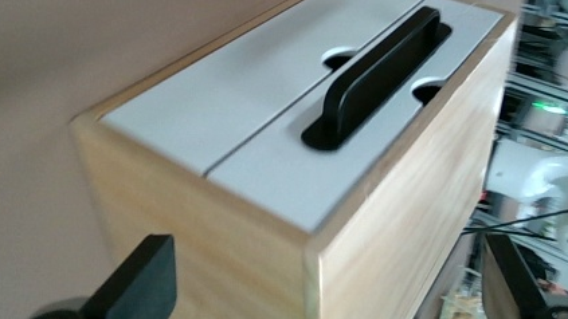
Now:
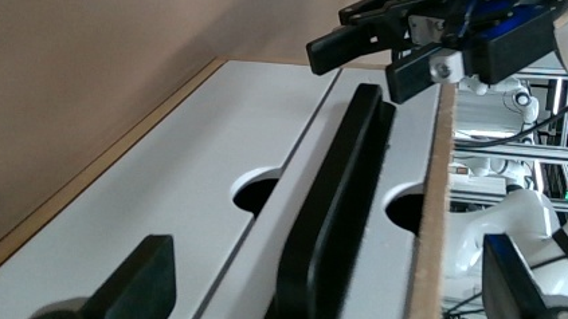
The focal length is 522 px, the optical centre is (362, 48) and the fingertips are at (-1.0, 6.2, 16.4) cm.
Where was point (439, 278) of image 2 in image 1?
[426, 129]
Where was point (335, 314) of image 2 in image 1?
[354, 128]
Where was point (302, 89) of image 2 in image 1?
[393, 4]
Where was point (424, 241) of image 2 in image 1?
[426, 110]
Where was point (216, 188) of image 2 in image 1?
[313, 52]
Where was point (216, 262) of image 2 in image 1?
[301, 89]
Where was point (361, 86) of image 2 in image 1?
[423, 8]
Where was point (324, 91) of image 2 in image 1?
[408, 9]
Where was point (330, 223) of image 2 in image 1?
[363, 78]
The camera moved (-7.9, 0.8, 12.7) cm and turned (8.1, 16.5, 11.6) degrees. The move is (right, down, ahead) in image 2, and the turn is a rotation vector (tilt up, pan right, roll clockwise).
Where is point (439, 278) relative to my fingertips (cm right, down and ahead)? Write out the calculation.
Same point in image 1: (426, 129)
Lens distortion: small
Corrected for the turn = (426, 129) rotated by (-8.1, -16.5, -11.6) degrees = (298, 207)
Shift in x = 298 - 439 = -141 px
Pixels from centre = 298 - 362 = -64 px
Depth = (focal length · move right - pixels from centre · move ahead) / shift = (522 · (-7.9) - (-64) · 12.7) / (-141) = (-4123.8 - (-812.8)) / (-141) = -3311 / (-141) = 23.5 cm
Right of the camera = (x - centre x) · depth / focal length = (439 - 362) · 23.5 / 522 = 3.5 cm
Down from the camera = (y - centre y) · depth / focal length = (278 - 48) · 23.5 / 522 = 10.4 cm
From the fingertips = (right, down, depth) - fingertips = (3.5, 10.4, 23.5) - (-1.0, 6.2, 16.4) = (4.5, 4.2, 7.1) cm
Between the fingers? no
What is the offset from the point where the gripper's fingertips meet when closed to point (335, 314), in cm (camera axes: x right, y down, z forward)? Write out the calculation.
Same point in image 1: (354, 128)
Lens distortion: small
Corrected for the turn = (354, 128) rotated by (-8.1, -16.5, -11.6) degrees = (222, 227)
Shift in x = 222 - 335 = -113 px
Pixels from centre = 222 - 362 = -140 px
Depth = (focal length · move right - pixels from centre · move ahead) / shift = (522 · (-7.9) - (-140) · 12.7) / (-113) = (-4123.8 - (-1778)) / (-113) = -2345.8 / (-113) = 20.8 cm
Right of the camera = (x - centre x) · depth / focal length = (335 - 362) · 20.8 / 522 = -1.1 cm
Down from the camera = (y - centre y) · depth / focal length = (314 - 48) · 20.8 / 522 = 10.6 cm
From the fingertips = (right, down, depth) - fingertips = (-1.1, 10.6, 20.8) - (-1.0, 6.2, 16.4) = (-0.1, 4.4, 4.4) cm
Between the fingers? no
